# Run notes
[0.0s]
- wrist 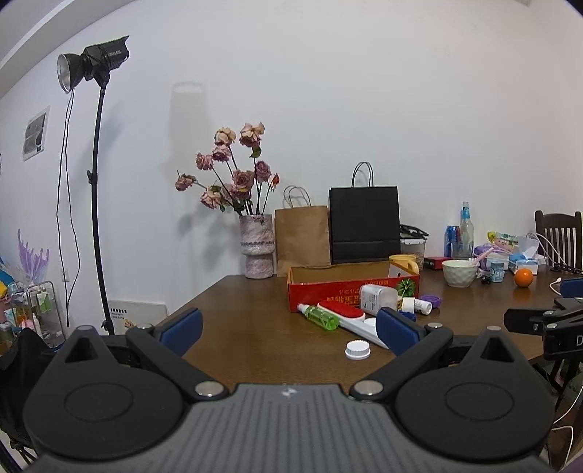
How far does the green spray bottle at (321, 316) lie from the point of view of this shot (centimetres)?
Around 53 cm.
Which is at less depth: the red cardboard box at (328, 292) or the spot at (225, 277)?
The red cardboard box at (328, 292).
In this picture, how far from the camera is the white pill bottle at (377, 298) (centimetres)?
Around 55 cm.
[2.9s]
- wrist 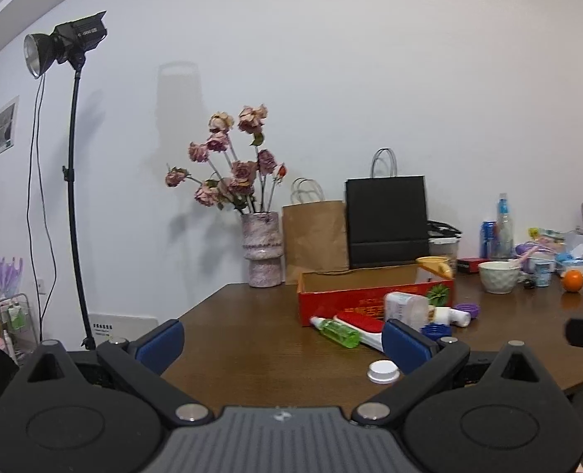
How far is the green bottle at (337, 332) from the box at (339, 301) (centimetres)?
Around 10 cm.
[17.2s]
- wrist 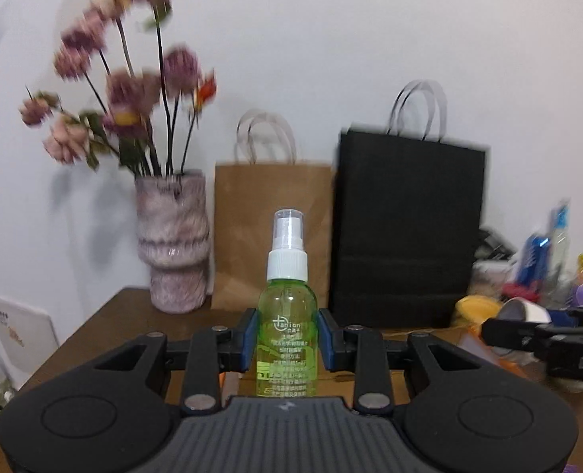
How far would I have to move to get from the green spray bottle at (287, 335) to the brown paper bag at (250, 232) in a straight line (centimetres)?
Around 39 cm.
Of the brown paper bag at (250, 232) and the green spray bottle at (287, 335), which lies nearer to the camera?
The green spray bottle.
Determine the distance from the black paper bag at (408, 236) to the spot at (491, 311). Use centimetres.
Around 20 cm.
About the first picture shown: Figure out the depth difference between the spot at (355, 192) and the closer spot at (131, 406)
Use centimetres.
Around 92 cm.
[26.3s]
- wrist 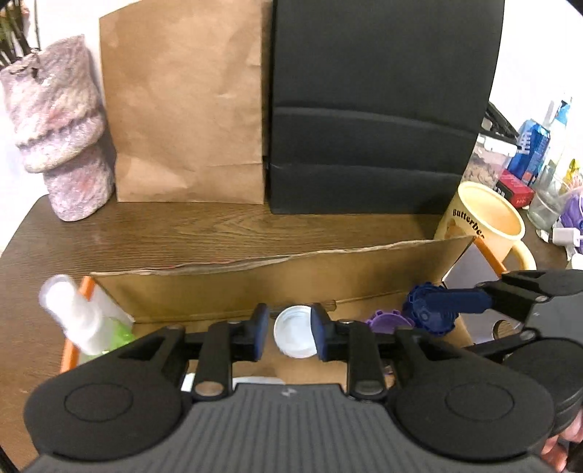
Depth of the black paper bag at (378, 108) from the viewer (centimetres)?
Around 24 cm.
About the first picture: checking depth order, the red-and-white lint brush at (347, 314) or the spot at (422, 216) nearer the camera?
The red-and-white lint brush at (347, 314).
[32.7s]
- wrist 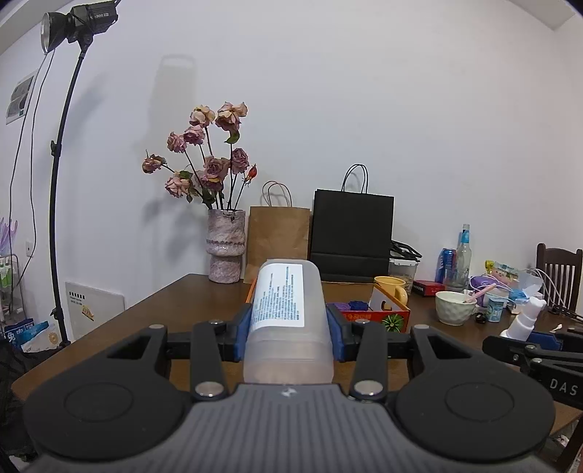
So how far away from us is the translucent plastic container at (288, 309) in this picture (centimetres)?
Around 12 cm.
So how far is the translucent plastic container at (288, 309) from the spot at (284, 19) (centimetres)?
Around 123 cm.
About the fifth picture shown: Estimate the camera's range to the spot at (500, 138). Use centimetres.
Around 86 cm.
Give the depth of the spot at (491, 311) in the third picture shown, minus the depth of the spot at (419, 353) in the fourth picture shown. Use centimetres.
33 cm.
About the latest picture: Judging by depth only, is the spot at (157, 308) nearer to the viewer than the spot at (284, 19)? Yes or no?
Yes.
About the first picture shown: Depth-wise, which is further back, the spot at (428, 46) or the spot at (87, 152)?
The spot at (87, 152).
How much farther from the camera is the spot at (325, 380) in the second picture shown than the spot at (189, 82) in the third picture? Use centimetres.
6 cm.
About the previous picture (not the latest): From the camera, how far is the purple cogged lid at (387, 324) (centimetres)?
Around 20 cm.
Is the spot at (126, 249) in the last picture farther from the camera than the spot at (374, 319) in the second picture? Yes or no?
Yes.
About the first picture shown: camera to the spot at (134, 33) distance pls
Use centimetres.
Around 108 cm.
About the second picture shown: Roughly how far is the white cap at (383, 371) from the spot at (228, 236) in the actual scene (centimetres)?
Around 85 cm.
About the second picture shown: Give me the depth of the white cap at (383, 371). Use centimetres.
Around 37 cm.
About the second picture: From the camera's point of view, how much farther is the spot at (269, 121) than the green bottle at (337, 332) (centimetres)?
Around 56 cm.
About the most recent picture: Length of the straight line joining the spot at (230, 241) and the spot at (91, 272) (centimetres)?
Around 78 cm.
